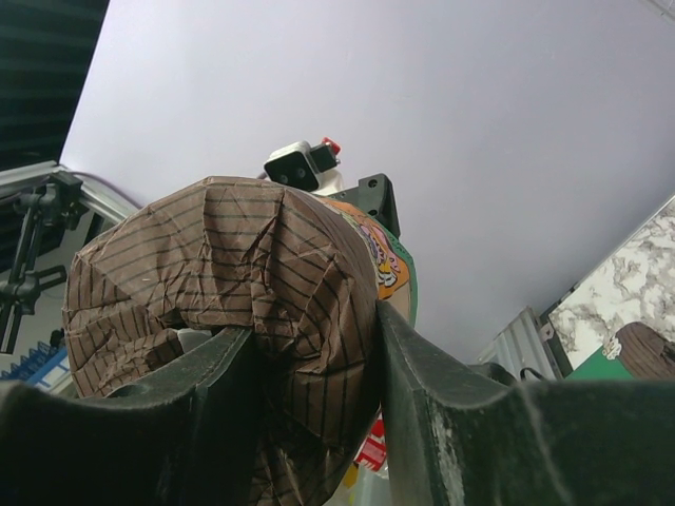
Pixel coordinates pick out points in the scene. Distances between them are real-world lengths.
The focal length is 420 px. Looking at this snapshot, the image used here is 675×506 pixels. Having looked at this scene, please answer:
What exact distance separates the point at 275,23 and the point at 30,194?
0.560 meters

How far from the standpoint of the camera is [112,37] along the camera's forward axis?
70.7 centimetres

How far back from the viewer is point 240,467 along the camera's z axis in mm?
91

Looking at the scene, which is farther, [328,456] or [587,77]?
[587,77]

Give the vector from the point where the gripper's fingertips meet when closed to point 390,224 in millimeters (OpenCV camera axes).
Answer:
(44, -43, 165)

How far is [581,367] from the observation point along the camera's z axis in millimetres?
409

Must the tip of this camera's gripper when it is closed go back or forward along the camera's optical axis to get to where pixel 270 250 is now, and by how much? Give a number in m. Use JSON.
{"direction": "back", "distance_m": 0.041}

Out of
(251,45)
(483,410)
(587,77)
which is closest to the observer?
(483,410)

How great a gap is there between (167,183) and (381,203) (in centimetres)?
62.2

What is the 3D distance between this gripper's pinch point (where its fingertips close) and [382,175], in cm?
19.3

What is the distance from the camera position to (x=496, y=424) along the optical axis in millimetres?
37

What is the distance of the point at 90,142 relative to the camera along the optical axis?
0.799m

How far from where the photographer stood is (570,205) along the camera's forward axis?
0.666 metres

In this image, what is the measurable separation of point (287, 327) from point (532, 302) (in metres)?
0.739

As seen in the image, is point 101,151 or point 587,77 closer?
point 587,77

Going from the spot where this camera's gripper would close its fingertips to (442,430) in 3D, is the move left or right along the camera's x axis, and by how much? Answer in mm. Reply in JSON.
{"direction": "right", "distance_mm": 18}

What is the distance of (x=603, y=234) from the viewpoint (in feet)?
2.206

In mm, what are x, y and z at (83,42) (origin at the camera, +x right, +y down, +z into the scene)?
(-1557, -1291, 2483)

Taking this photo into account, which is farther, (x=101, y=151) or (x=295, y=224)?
(x=101, y=151)

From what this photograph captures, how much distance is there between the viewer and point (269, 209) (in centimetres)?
10.9

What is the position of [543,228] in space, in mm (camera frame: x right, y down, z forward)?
(341, -45, 690)

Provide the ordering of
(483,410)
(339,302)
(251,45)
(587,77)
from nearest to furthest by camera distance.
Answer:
(483,410) < (339,302) < (587,77) < (251,45)

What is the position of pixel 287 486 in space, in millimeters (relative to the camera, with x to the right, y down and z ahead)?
(-15, 64, 113)

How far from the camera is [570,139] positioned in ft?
2.064

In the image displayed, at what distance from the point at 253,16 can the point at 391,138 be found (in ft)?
0.956

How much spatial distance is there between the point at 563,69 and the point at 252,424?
678 mm

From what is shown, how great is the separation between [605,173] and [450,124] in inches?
9.87
